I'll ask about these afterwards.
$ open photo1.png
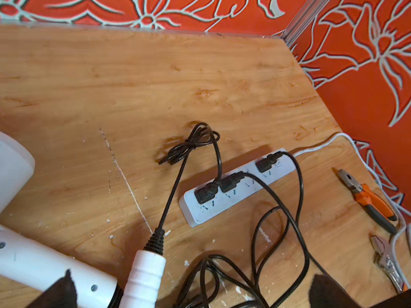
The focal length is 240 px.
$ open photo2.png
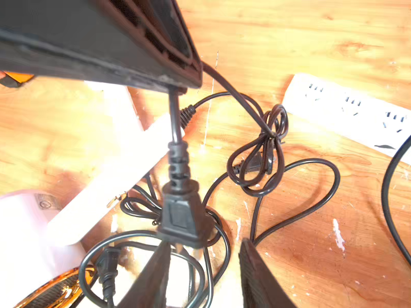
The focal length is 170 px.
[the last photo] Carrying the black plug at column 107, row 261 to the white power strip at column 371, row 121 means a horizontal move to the right in the frame.
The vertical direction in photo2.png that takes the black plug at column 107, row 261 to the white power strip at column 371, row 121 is up.
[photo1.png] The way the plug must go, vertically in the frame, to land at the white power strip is down.
